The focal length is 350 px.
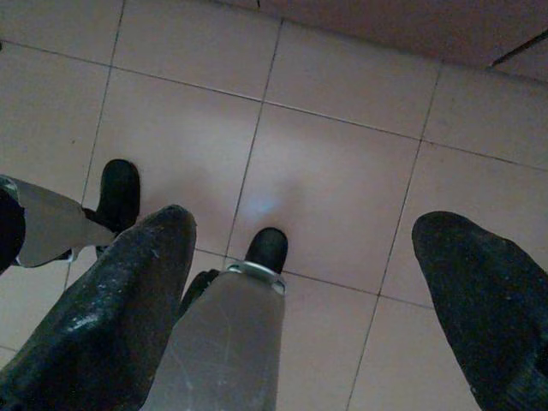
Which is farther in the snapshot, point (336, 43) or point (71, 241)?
point (336, 43)

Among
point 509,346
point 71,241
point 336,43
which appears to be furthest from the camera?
point 336,43

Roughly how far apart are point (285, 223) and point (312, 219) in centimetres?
5.2

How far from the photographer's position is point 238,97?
0.634 meters

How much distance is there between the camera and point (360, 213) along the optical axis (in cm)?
63.8

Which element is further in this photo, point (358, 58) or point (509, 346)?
point (358, 58)

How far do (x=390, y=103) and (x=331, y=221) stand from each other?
0.241m

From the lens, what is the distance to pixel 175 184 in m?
0.650

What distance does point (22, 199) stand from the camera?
0.351 m

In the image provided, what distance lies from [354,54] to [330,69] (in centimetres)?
5.0

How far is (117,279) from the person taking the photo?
0.204 feet

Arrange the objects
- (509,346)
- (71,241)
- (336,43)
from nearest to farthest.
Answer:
(509,346) < (71,241) < (336,43)

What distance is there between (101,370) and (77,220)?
451 millimetres

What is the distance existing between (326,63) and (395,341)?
536 millimetres

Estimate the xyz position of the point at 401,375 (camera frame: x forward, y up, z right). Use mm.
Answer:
(654, -336, 241)

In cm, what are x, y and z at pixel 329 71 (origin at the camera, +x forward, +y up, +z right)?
(62.5, 23.6, 9.8)

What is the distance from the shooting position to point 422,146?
628mm

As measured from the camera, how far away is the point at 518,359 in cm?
6.1

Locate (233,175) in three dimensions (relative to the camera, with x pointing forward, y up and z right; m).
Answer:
(0.644, 0.046, -0.079)

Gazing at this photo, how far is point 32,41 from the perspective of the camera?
63.9 cm

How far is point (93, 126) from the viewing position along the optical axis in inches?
25.40

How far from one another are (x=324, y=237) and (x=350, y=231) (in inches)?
1.93

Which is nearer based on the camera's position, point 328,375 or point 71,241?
point 71,241
